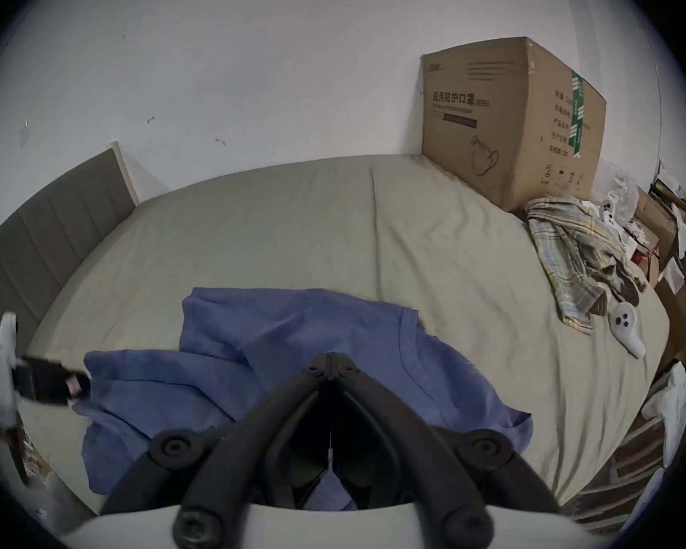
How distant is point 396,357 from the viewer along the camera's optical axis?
230 millimetres

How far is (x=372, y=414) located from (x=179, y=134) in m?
1.175

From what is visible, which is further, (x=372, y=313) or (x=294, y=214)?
(x=294, y=214)

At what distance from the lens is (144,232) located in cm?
53.2

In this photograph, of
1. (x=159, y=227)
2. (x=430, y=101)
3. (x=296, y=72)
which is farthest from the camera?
(x=430, y=101)

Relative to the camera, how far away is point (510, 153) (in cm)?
43.0

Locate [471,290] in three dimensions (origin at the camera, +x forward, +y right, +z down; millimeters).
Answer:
(309, 196, 26)

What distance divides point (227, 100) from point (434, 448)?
1.095 meters

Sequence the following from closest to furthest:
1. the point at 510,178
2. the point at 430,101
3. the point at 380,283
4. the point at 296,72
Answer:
the point at 380,283
the point at 510,178
the point at 296,72
the point at 430,101

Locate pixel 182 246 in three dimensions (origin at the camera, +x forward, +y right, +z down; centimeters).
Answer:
(44.2, -38.1, -6.4)

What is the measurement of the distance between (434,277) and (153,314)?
47.5 centimetres

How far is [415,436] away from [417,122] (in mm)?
1128

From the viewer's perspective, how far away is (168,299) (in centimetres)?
31.6

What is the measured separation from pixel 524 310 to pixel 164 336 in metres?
0.548

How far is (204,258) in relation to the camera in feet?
1.306

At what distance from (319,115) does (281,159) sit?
0.257 metres

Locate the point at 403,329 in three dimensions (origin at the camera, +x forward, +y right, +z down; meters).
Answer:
(0.254, 0.071, 0.065)

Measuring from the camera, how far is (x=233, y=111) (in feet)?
2.276

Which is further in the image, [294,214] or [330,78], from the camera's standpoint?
[330,78]

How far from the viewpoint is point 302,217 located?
492 millimetres

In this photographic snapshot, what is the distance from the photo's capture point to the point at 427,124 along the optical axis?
812 millimetres

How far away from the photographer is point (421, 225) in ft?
1.456

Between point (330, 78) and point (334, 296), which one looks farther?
point (330, 78)
